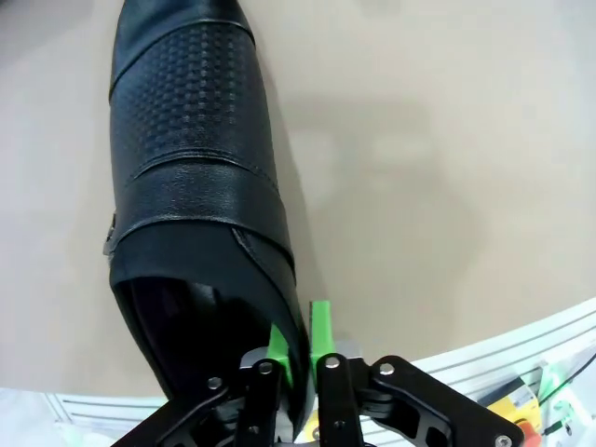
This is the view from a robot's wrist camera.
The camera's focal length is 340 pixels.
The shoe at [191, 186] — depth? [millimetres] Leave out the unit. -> 106
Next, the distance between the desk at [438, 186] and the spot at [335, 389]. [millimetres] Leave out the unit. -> 136
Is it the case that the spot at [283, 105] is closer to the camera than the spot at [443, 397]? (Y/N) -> N
